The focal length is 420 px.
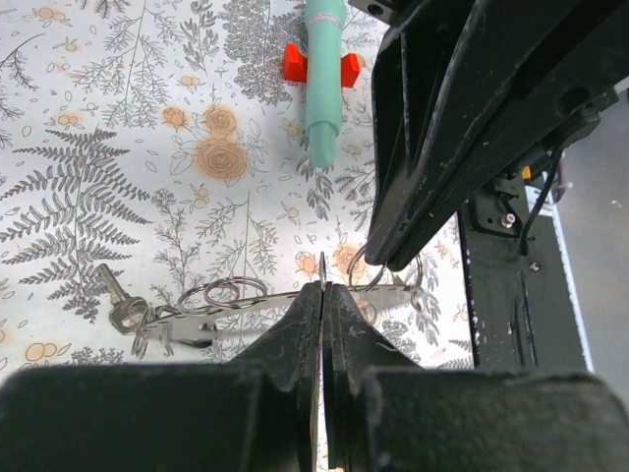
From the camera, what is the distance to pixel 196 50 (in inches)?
16.29

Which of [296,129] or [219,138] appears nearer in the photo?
[219,138]

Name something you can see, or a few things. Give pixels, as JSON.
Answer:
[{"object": "keyring", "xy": [222, 303]}]

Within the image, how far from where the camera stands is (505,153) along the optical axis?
120 mm

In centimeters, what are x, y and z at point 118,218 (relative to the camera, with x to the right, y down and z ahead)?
(-14.6, -1.3, 32.2)

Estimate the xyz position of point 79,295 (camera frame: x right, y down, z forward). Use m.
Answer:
(-0.159, 0.040, 0.291)

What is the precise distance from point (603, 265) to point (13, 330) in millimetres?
542

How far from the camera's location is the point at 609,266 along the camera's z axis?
1.483ft

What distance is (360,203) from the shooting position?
1.289 feet

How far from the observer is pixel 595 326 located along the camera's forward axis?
16.07 inches

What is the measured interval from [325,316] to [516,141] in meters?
0.073

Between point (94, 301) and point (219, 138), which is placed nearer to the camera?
point (94, 301)

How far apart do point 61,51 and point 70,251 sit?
7.38 inches

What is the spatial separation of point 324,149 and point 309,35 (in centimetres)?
15.0

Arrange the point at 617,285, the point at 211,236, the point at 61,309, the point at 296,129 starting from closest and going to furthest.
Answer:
the point at 61,309 < the point at 211,236 < the point at 296,129 < the point at 617,285

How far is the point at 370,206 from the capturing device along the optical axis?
0.395 meters

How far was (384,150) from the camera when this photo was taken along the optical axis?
0.521ft

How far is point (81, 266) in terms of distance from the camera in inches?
11.81
